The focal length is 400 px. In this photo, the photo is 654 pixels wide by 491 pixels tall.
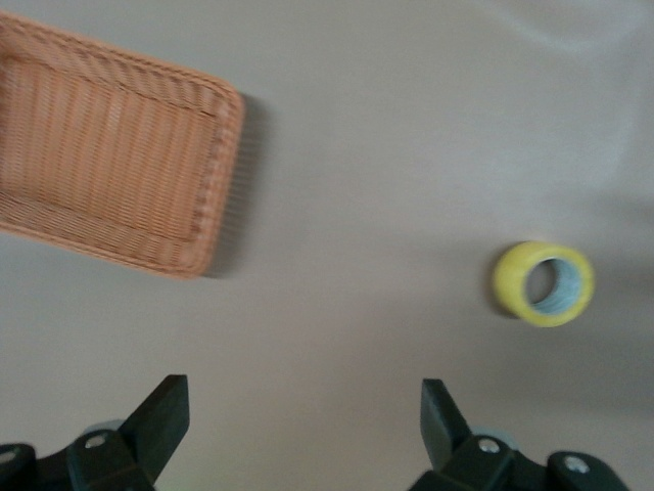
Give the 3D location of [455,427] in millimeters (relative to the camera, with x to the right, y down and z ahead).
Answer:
(37, 52, 116)

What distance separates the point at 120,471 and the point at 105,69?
0.518 metres

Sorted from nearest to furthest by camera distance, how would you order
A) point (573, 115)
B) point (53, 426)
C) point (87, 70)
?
point (87, 70)
point (573, 115)
point (53, 426)

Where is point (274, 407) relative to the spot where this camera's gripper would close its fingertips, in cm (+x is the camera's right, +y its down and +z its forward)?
(-7.2, 17.0, 41.8)

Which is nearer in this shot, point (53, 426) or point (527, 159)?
point (527, 159)

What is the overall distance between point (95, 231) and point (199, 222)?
0.435 feet

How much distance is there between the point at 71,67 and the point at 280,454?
59.8cm

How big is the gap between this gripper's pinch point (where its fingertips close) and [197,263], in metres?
0.357

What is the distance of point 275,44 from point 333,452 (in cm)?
58.1

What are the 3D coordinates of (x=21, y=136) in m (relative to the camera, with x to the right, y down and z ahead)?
(-0.397, -0.146, 0.506)

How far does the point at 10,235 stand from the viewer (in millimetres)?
530

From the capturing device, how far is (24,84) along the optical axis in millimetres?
497

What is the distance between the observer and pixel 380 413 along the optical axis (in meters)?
0.589

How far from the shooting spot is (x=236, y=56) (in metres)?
0.503

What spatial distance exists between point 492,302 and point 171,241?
0.455m

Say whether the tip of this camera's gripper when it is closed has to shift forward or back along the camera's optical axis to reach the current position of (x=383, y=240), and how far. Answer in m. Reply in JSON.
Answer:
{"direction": "forward", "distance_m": 0.384}

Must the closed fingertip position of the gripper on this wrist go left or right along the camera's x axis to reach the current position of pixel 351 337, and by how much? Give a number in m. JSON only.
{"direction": "right", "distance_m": 0.040}

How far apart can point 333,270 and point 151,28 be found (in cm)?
38.9

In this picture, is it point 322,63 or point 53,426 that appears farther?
point 53,426

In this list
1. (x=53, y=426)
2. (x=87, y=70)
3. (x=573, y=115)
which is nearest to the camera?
(x=87, y=70)

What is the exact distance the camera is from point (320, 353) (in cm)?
57.1

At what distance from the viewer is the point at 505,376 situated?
1.926 feet

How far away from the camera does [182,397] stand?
14.5 centimetres

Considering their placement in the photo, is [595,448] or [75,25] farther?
[595,448]

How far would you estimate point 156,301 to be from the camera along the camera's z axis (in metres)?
0.551

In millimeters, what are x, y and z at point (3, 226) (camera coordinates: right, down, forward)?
(-393, -28, 473)

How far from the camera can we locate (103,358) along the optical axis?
562 mm
